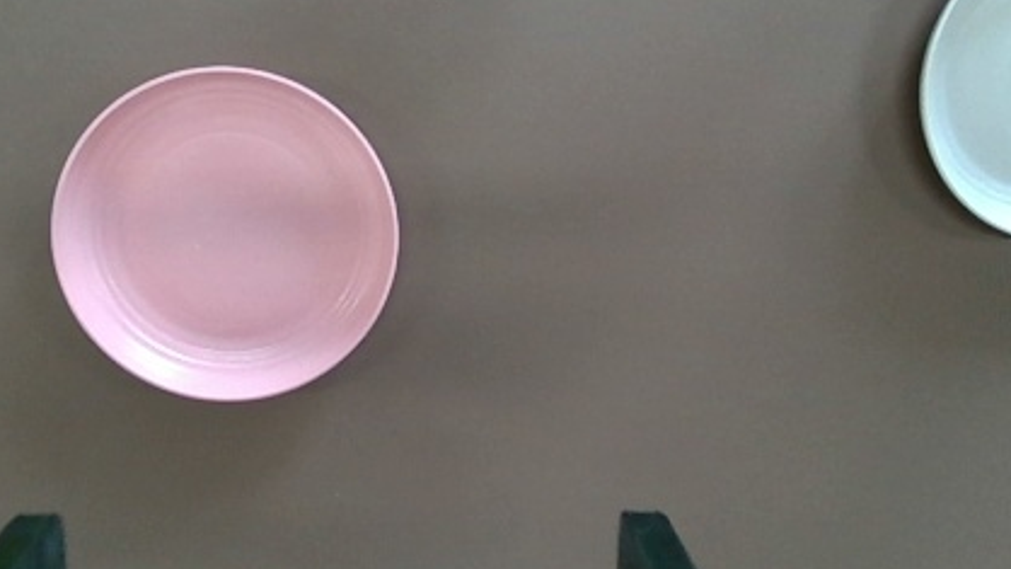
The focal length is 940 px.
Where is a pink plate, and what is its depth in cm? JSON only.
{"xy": [226, 228], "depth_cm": 56.2}
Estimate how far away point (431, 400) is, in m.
0.59
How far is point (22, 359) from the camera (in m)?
0.57
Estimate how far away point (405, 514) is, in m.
0.60
